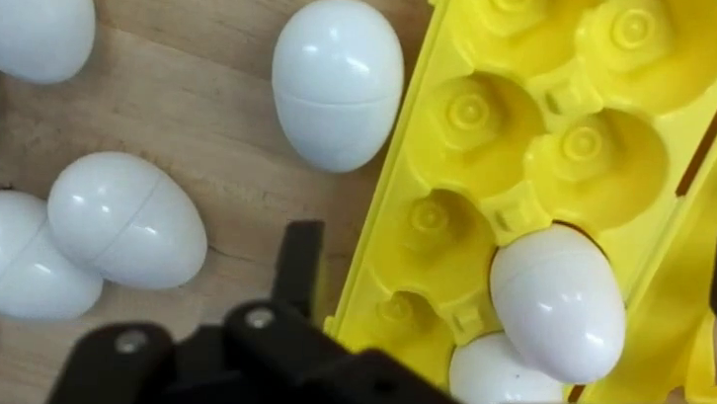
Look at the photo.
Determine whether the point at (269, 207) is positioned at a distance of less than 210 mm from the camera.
No.
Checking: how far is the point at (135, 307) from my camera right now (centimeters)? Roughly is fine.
It's 33 cm away.
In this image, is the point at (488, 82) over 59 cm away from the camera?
No.
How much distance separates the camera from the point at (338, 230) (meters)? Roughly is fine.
The depth is 0.30 m.
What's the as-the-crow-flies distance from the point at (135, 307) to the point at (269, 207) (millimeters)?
It's about 81 mm.
